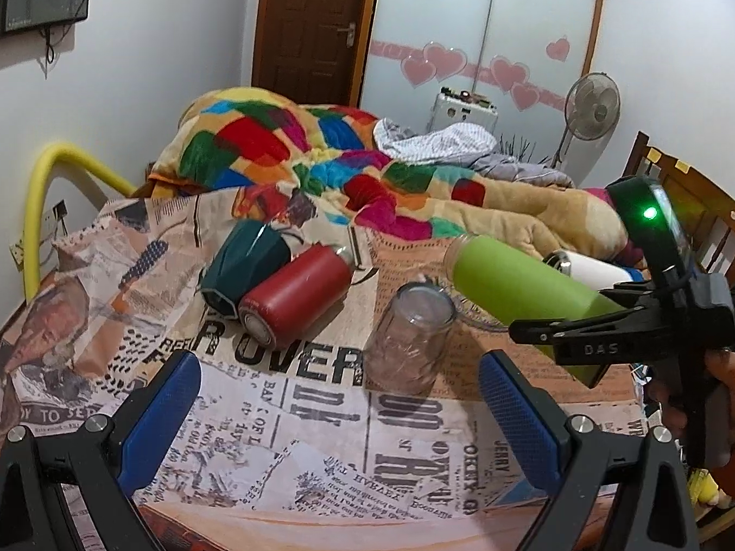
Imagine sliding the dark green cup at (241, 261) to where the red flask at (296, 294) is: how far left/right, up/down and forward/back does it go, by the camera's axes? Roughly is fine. 2 inches right, then 1 inch down, then 1 inch back.
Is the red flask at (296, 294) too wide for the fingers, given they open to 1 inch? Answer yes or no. Yes.
